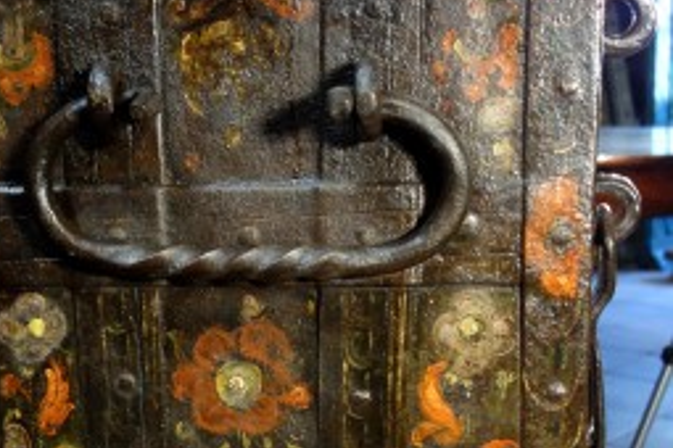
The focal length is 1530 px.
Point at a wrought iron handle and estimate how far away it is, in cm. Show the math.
Pixel: (265, 256)
Endpoints: (43, 225), (465, 204)
Size in the image = sqrt((465 - 43)^2 + (225 - 204)^2) = 423 px
Actual size ≈ 22.3 cm
Depth = focal length * actual size / size in the image = 1530 * 22.3 / 423 = 80.7 cm
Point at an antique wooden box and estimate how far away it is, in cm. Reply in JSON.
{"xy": [267, 162], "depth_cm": 82.6}
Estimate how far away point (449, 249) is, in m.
0.816
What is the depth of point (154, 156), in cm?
83.3
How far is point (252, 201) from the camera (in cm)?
82.6
